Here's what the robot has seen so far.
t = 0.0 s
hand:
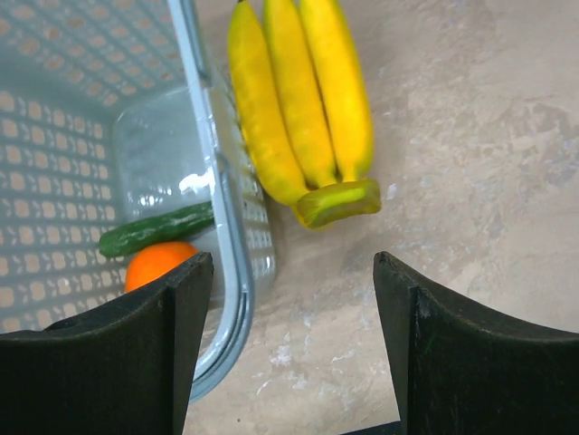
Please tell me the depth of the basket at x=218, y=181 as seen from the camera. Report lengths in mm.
193 mm
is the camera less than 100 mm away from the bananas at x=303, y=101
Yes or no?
no
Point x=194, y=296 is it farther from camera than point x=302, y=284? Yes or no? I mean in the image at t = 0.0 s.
no
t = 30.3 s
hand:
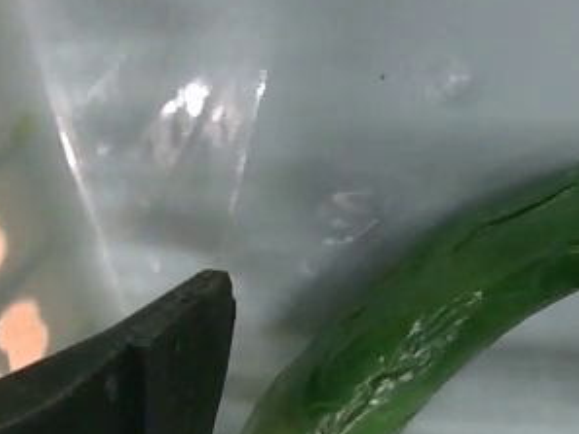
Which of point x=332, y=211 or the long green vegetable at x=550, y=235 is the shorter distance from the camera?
the long green vegetable at x=550, y=235
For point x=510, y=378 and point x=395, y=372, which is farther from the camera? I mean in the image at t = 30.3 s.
point x=510, y=378
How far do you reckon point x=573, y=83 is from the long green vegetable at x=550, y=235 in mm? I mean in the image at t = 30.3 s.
26 mm
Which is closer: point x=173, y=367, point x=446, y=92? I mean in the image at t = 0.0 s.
point x=173, y=367
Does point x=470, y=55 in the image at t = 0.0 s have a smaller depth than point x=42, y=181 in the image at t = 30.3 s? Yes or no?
no
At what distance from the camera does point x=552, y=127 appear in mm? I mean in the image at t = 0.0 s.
314 mm
